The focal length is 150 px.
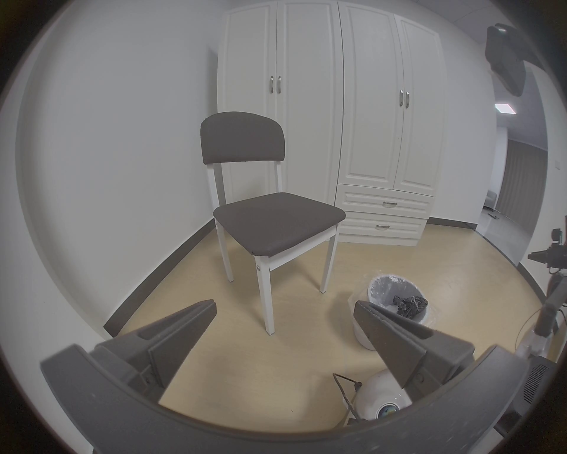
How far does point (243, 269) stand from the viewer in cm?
88.6

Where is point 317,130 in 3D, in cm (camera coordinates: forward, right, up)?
(80.5, 20.7, 57.6)

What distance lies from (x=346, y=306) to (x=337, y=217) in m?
0.456

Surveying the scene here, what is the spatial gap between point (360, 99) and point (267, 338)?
130.6cm

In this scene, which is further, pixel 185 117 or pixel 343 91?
pixel 185 117

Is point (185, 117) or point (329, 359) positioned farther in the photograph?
point (185, 117)

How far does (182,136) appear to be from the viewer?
81.1 centimetres

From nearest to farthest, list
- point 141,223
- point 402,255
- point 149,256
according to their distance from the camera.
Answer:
1. point 141,223
2. point 149,256
3. point 402,255

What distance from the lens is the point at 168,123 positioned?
0.666 metres

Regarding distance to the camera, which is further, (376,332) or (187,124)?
(187,124)

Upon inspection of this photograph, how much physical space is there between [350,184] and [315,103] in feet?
1.774

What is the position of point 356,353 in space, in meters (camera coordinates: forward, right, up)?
(0.446, 0.284, -0.479)

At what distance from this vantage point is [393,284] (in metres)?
0.483

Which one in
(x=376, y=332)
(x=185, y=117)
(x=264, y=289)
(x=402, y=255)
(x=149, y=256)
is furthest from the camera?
(x=402, y=255)

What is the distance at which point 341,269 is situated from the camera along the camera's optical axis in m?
0.880

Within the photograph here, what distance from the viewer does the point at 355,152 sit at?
2.716ft

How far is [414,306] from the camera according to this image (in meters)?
0.364

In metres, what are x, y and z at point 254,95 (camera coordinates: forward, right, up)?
(0.743, -0.171, 0.806)

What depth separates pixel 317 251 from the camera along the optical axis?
3.427ft

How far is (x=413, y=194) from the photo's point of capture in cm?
85.8

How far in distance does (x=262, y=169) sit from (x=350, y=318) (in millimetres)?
974

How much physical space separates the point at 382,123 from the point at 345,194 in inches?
20.14

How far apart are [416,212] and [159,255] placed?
1745mm
